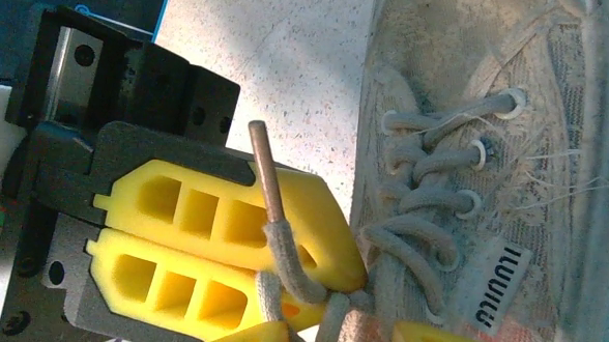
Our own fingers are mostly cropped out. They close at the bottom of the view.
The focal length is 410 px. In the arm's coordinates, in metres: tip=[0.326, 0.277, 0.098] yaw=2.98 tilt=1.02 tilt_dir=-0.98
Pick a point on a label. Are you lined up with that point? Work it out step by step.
Label: at (504, 285)
Spot straight below the gripper: (433, 327)
Offset right in the image ≈ 0.019 m
Offset up in the image ≈ 0.012 m
Image right, in the arm's axes = (cos(yaw), sin(yaw)) = (cos(2.98), sin(2.98)) = (-0.987, 0.161)
Image up, in the arm's axes = (-sin(yaw), cos(yaw)) = (-0.161, -0.987)
Move = offset right × image right + offset up × image up = 0.019 × (-0.987, 0.161) + 0.012 × (-0.161, -0.987) = (-0.021, -0.009) m
Target = tip + move = (0.326, 0.277) + (-0.021, -0.009) = (0.305, 0.268) m
Distance to move = √((-0.021)² + (-0.009)²) = 0.023 m
Lined up (within 0.02 m)? 0.023 ≥ 0.02, so no
